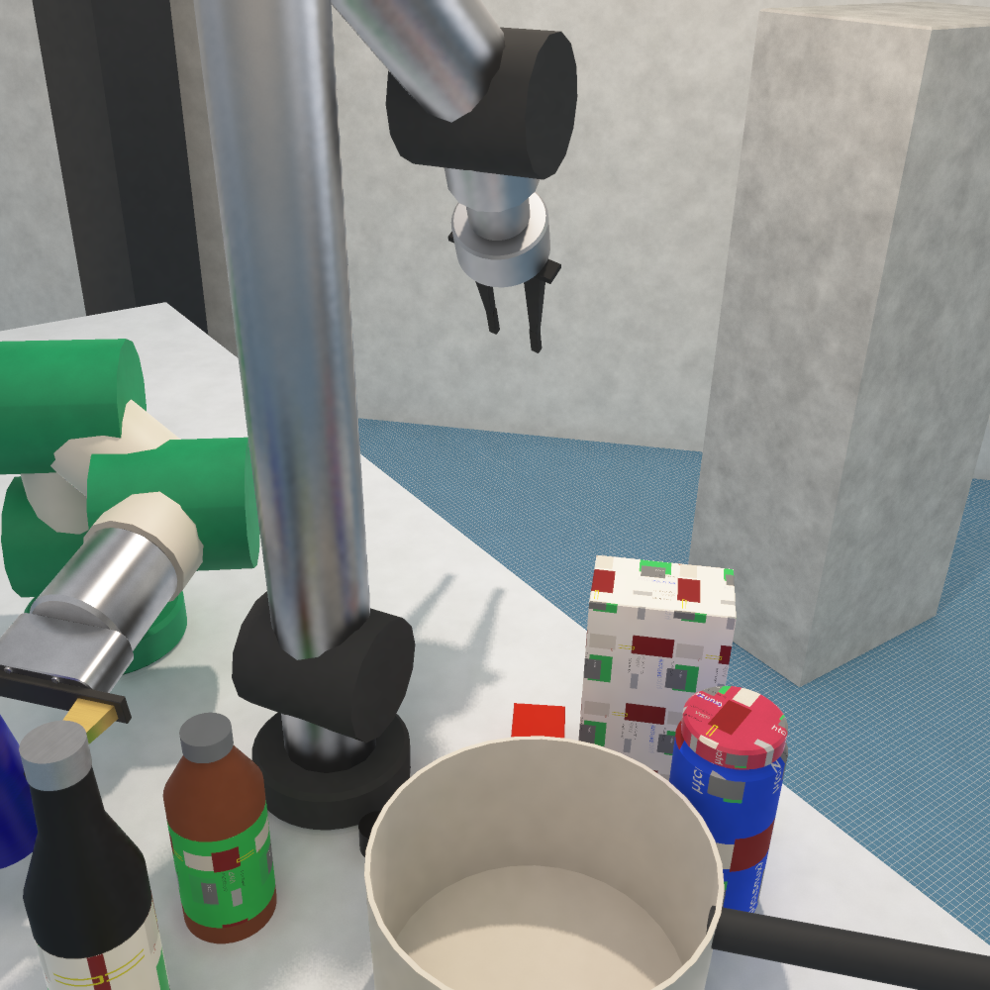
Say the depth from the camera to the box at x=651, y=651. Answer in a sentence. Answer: The range from the camera to the box at x=651, y=651 is 74 cm.
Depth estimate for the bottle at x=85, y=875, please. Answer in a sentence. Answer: In this image, the depth of the bottle at x=85, y=875 is roughly 52 cm.
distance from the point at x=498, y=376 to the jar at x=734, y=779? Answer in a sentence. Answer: The point at x=498, y=376 and the jar at x=734, y=779 sit about 239 cm from each other.
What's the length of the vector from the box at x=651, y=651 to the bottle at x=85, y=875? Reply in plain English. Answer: Straight-line distance, the box at x=651, y=651 to the bottle at x=85, y=875: 38 cm.
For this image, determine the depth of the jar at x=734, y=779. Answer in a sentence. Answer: The scene depth at the jar at x=734, y=779 is 63 cm.
